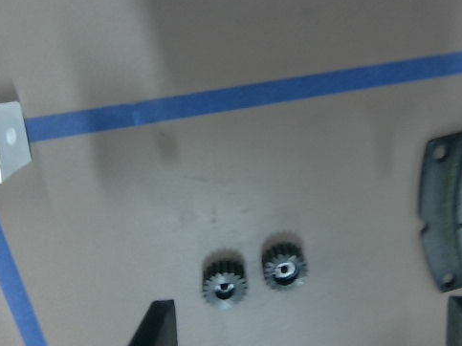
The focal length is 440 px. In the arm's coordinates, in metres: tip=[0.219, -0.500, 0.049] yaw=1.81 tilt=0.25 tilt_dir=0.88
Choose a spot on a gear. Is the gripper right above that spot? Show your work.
Gear: pixel (285, 267)
Where the gripper would land: (281, 230)
Offset right in the picture: about 0.001 m
Offset up in the picture: about -0.019 m
Picture right, in the arm's axes = (cos(yaw), sin(yaw)) = (cos(1.81), sin(1.81)) = (-0.237, 0.972)
Picture up, in the arm's axes = (-sin(yaw), cos(yaw)) = (-0.972, -0.237)
Move = offset right * picture right + offset up * picture up = 0.001 * (-0.237, 0.972) + (-0.019) * (-0.972, -0.237) = (0.018, 0.005) m
Target = tip + move = (0.219, -0.500) + (0.018, 0.005) = (0.237, -0.495) m
Length of the move = sqrt(0.018^2 + 0.005^2) = 0.019 m
Lined up (within 0.02 m)? 0.019 < 0.02, so yes
